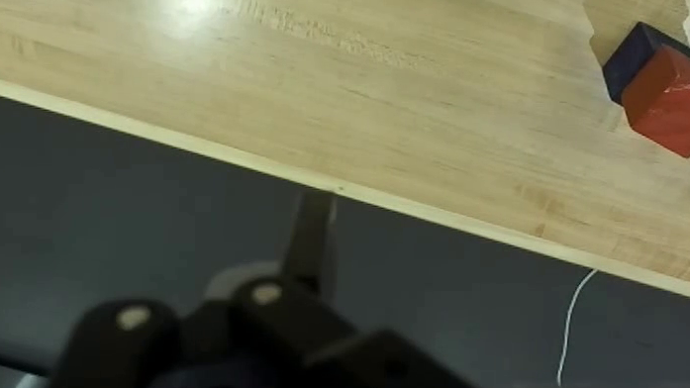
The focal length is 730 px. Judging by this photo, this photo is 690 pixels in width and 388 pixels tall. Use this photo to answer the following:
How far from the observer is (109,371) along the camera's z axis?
0.099 m

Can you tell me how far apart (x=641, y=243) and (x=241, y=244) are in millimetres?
1475

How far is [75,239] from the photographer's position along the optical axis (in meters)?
2.119

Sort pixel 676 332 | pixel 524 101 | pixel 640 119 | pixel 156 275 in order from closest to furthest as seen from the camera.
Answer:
pixel 640 119, pixel 524 101, pixel 676 332, pixel 156 275

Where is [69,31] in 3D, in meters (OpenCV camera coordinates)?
(-0.234, -0.140, 0.632)

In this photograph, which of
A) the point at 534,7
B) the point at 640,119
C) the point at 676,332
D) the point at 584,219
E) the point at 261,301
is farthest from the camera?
the point at 676,332

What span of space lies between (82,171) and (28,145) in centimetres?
14.7

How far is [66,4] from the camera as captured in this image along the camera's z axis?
61.6 centimetres

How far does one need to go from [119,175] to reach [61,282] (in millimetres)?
496

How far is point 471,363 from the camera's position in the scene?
2.107 meters

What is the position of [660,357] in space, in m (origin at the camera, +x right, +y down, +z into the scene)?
(0.863, 0.448, 1.959)

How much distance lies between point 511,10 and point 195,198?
1499mm

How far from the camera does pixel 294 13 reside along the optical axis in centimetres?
58.5

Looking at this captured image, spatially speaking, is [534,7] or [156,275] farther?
[156,275]

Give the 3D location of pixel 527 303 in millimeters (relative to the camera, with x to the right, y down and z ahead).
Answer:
(486, 290, 1924)

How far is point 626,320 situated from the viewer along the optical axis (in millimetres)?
1887

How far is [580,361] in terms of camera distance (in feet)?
6.636

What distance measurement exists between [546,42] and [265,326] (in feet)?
1.655

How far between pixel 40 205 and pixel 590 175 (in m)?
1.768

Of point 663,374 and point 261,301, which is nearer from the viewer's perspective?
point 261,301

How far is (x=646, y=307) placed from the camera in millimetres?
1829

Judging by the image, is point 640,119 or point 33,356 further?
point 33,356

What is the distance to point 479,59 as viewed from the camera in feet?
1.907
